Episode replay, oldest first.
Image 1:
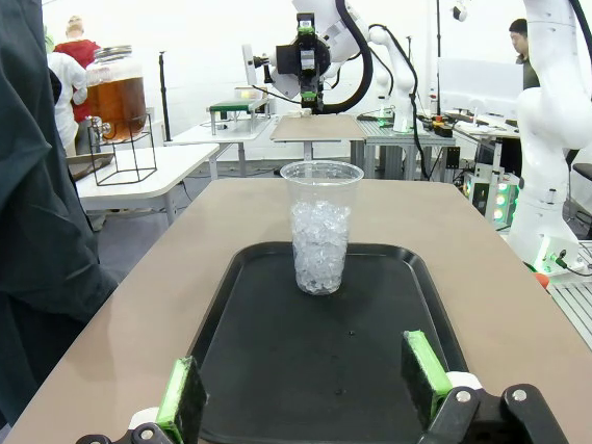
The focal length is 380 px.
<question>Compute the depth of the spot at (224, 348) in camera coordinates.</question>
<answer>Roughly 36.8 cm.</answer>
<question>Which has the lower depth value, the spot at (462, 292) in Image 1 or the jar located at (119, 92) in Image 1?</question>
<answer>The spot at (462, 292) in Image 1.</answer>
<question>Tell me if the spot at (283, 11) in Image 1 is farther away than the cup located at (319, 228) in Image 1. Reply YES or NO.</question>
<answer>YES.</answer>
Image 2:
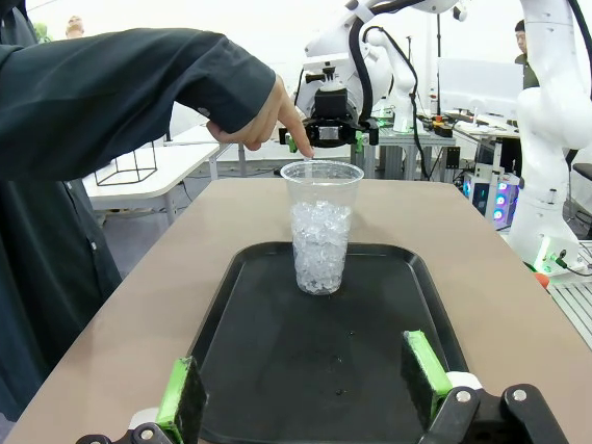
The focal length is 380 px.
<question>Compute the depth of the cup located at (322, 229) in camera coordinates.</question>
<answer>Roughly 40.8 cm.</answer>
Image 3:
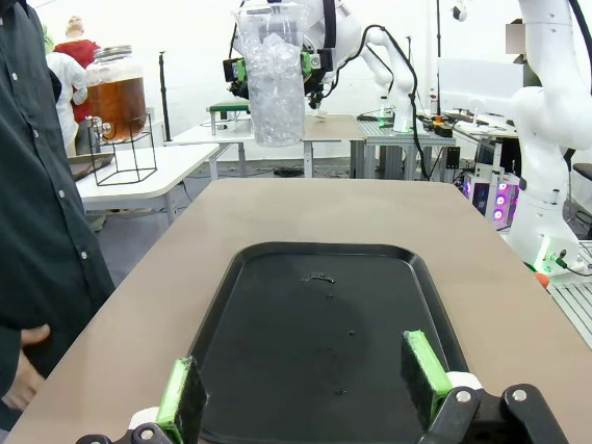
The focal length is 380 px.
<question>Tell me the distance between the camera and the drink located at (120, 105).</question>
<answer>Roughly 86.7 cm.</answer>
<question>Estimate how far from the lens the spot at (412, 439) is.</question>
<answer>Roughly 26.0 cm.</answer>
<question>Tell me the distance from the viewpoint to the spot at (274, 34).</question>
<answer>Roughly 34.3 cm.</answer>
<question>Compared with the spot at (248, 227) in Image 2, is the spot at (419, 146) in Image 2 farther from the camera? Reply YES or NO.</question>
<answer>YES.</answer>
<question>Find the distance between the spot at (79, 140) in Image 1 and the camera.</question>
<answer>Roughly 259.3 cm.</answer>
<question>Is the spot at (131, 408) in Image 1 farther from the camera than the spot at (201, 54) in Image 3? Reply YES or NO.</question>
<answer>NO.</answer>
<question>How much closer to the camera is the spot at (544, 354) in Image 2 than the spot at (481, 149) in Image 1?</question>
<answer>235.7 cm.</answer>
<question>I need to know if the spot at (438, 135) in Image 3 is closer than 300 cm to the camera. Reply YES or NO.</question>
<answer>YES.</answer>
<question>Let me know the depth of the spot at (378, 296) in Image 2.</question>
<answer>Roughly 44.5 cm.</answer>
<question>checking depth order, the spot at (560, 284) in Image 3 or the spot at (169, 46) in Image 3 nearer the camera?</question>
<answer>The spot at (560, 284) in Image 3.</answer>
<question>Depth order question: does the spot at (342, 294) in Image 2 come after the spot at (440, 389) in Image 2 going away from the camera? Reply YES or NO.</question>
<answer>YES.</answer>
